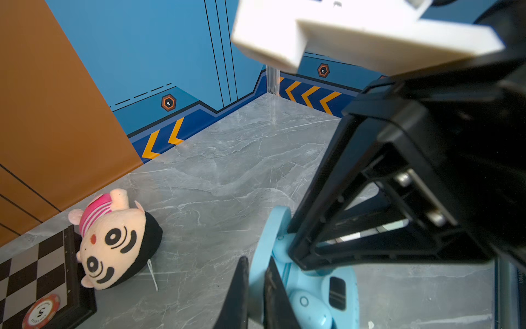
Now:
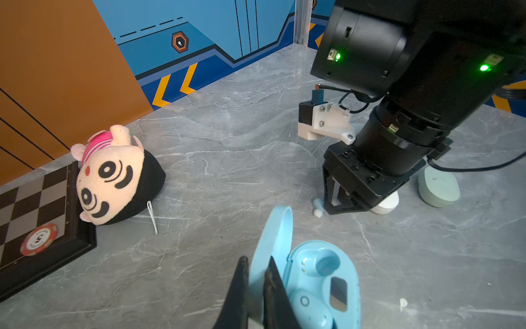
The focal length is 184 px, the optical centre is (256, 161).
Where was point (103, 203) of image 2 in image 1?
[108, 269]
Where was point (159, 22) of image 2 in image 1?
[150, 89]
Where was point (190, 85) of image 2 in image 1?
[177, 136]
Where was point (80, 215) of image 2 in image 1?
[82, 282]
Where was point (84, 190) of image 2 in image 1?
[90, 258]
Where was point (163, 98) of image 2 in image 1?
[153, 150]
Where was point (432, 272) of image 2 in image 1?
[390, 295]
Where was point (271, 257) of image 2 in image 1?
on the gripper
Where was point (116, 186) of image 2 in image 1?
[121, 251]
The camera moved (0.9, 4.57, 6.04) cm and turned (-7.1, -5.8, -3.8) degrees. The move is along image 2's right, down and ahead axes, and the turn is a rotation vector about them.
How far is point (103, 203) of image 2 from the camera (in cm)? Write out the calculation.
Same point in image 1: (108, 269)
Lens distortion: small, but non-square pixels can throw off triangulation
Depth by eye ≈ 24.3 cm
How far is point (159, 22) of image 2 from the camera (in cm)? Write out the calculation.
Same point in image 1: (150, 89)
Lens distortion: small, but non-square pixels can throw off triangulation
Depth by eye ≈ 42.4 cm
